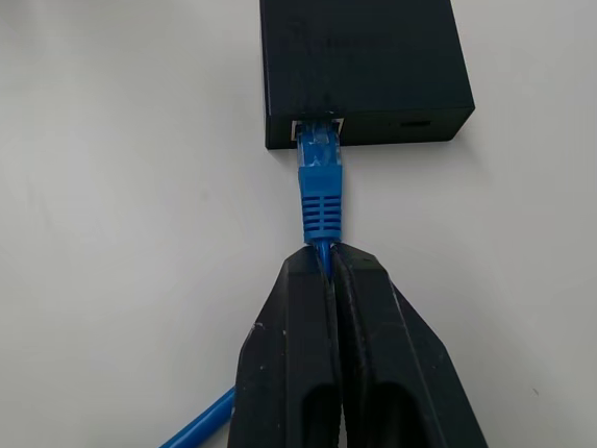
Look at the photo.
**Tell me the distance from the camera to the spot at (301, 44). Answer in m. Digits only.**
0.106

**Tell me the distance from the camera to the spot at (425, 0). Answer in m. Digits only.**
0.110

**Tell me the distance from the camera to the spot at (346, 35). Answer in m. Digits only.**
0.107

**Tell me the distance from the camera to the spot at (173, 413). Answer in m. Digits only.**
0.100

